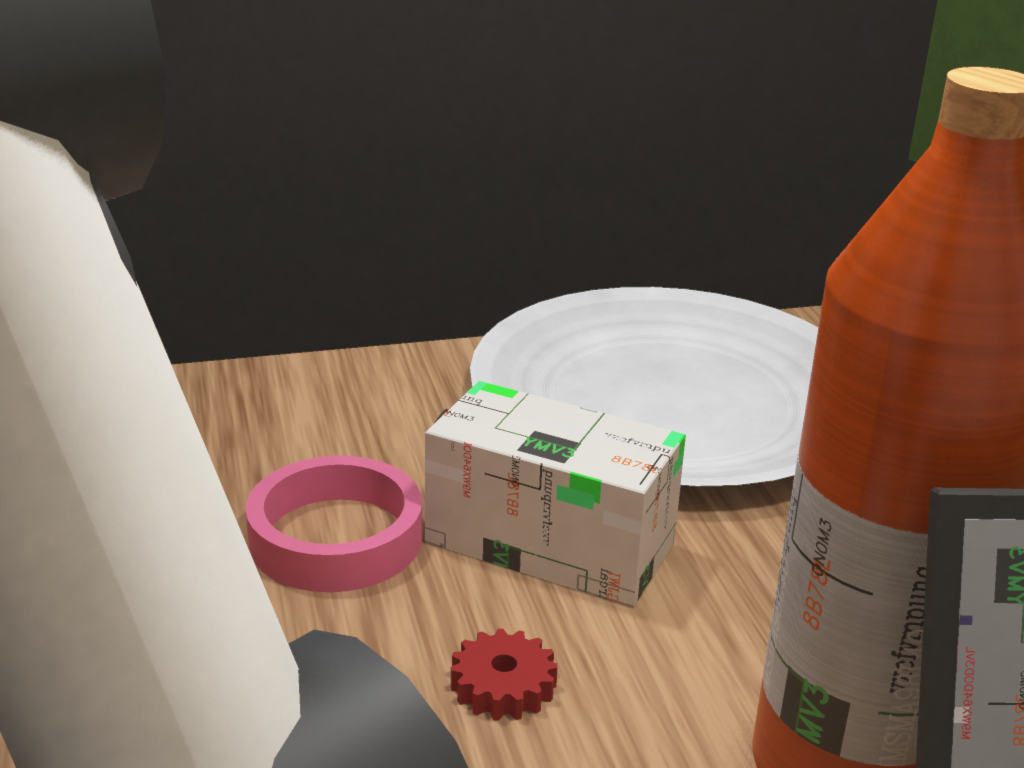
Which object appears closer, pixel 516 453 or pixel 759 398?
pixel 516 453

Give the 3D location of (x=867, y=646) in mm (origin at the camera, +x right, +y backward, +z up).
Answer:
(138, -515, -102)

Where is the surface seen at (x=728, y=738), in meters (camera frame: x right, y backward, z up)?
(0.099, -0.607, -0.162)

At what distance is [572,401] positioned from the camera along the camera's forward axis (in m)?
0.864

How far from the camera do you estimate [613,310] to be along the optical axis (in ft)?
3.148

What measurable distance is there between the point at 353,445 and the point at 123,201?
17.25 inches

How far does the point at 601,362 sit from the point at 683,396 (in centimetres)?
6.8

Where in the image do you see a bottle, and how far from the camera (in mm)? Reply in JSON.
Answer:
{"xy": [899, 434], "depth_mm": 470}

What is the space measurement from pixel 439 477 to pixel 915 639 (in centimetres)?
28.0

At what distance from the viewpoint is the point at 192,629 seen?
0.884 ft

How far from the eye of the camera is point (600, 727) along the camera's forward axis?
61.1 centimetres

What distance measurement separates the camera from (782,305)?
1356 mm

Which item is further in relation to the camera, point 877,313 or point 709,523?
point 709,523

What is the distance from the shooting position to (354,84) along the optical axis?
1.134m

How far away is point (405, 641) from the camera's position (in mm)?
659

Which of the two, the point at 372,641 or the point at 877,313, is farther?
the point at 372,641

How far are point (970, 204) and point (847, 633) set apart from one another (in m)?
0.174

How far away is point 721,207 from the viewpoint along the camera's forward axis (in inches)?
50.49
